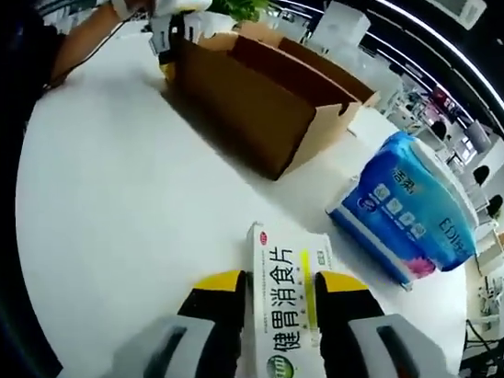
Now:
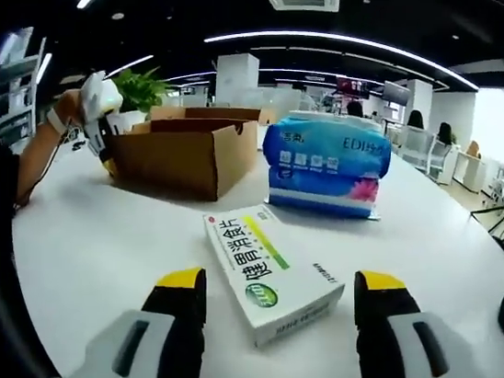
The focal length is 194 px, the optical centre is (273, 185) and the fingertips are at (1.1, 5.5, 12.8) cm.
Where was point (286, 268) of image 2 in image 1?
[315, 346]
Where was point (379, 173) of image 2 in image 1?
[443, 266]
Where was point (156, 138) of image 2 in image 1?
[237, 71]
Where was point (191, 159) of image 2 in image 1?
[271, 122]
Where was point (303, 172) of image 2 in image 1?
[385, 217]
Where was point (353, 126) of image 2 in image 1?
[462, 212]
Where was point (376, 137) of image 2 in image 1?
[469, 240]
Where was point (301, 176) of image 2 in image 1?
[380, 218]
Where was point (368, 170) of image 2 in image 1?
[438, 258]
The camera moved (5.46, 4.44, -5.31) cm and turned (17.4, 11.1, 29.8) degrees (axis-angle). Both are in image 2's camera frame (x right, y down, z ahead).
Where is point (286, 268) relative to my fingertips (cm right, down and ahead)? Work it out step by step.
Same point in image 1: (315, 346)
Lens distortion: too large to triangulate
Estimated depth ≈ 11.7 cm
Right of the camera ≈ 0.8 cm
Down from the camera ≈ 5.3 cm
Offset = (right, down, depth) - fingertips = (0.8, 5.3, 11.7) - (1.1, 5.5, 12.8) = (-0.3, -0.2, -1.1) cm
Between the fingers? yes
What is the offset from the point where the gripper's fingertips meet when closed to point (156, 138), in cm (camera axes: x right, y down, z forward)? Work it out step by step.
Same point in image 1: (237, 71)
Lens distortion: large, but it has little effect on this depth
With the camera's turn undone = (237, 71) rotated by (-17.4, -11.1, -29.8) degrees = (166, 172)
Disparity in y = 172 - 138 = 34 px
Pixels from centre = 172 - 185 = -13 px
Depth = (focal length × move down - pixels from centre × move ahead) / disparity = (194 × 4.44 - (-13) × (-5.31)) / 34 = (861.36 - 69.03) / 34 = 792.33 / 34 = 23.3 cm
Right of the camera ≈ -16.6 cm
Down from the camera ≈ -6.7 cm
Offset = (right, down, depth) - fingertips = (-16.6, -6.7, 23.3) - (1.1, 5.5, 12.8) = (-17.7, -12.2, 10.5) cm
Between the fingers? no
